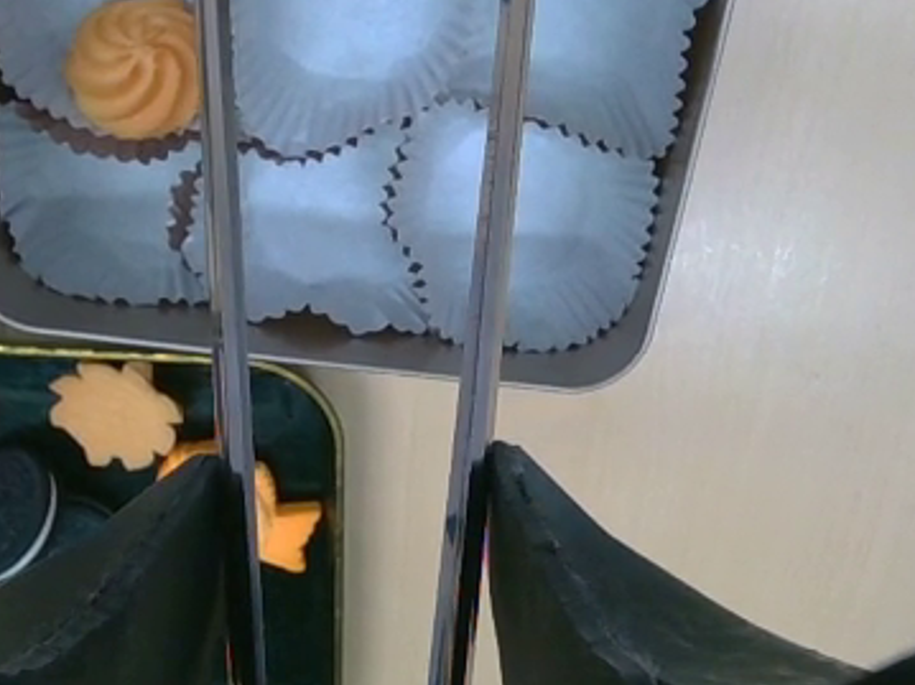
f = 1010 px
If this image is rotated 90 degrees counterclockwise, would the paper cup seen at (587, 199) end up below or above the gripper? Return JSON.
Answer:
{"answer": "above"}
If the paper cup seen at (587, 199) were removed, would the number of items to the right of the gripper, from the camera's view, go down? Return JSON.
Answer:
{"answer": "yes"}
